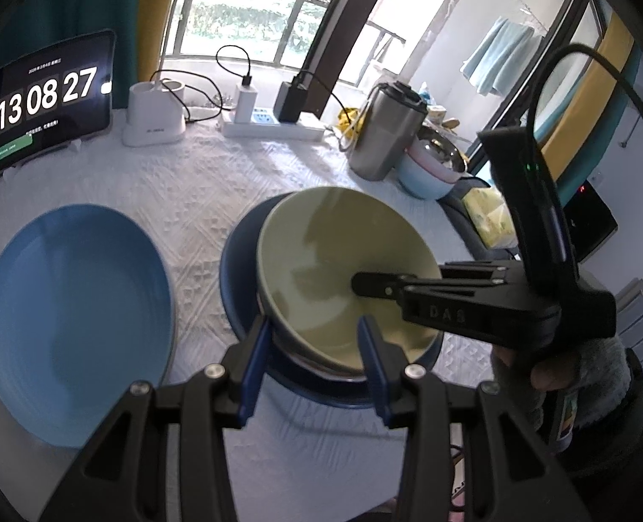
Input: Figure out whether the pale cream bowl at (336,260) or the dark blue plate at (239,281) is nearer the camera. Tell me briefly.
Output: the dark blue plate
Input: Figure out whether point (294,263) or point (468,392) is nearer the camera. Tell me briefly.
Output: point (468,392)
Input: Figure out whether point (219,373) or point (344,80) is nearer the camera. Tell me briefly.
Output: point (219,373)
Input: Figure out whether point (126,288) or point (456,123) is nearer the camera. Tell me briefly.
Output: point (126,288)
Input: I want to know how far point (129,270) is from the camera. Tell me briefly.
Output: Looks like 16.9 cm.
